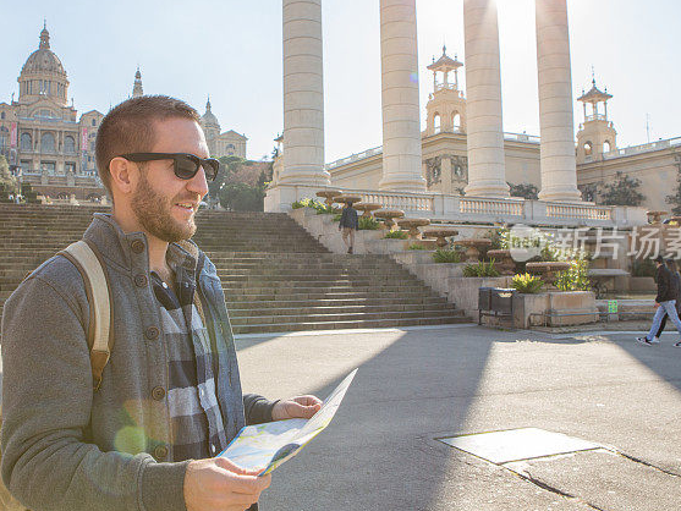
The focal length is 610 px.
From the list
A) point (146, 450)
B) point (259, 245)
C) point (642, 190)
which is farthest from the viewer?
point (642, 190)

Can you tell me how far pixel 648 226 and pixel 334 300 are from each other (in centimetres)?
2091

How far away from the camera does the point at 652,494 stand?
4.13 meters

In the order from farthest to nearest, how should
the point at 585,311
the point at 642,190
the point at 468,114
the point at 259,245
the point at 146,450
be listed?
the point at 642,190 → the point at 468,114 → the point at 259,245 → the point at 585,311 → the point at 146,450

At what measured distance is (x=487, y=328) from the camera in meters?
14.2

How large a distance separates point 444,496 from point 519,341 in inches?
324

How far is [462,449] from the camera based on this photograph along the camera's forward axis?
498 cm

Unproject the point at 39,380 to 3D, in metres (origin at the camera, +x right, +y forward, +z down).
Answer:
(-0.73, 1.45, 0.31)

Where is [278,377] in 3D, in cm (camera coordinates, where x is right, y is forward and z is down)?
(-82, 802, 159)

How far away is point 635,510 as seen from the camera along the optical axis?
12.7 ft

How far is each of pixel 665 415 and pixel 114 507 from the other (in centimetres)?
614

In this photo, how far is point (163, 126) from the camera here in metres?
1.87

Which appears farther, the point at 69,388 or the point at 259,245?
the point at 259,245

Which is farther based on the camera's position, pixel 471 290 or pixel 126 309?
pixel 471 290

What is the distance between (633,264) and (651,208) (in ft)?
93.3

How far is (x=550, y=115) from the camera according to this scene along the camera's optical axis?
33.1 metres

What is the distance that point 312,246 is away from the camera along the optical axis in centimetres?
2169

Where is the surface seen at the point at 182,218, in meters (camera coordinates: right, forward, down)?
(-0.50, 1.89, -0.12)

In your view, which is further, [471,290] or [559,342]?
[471,290]

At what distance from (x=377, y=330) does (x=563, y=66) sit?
24779 mm

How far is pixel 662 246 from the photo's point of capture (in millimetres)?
29106

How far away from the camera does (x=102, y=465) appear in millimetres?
1414

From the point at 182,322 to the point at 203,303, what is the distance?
0.20 meters
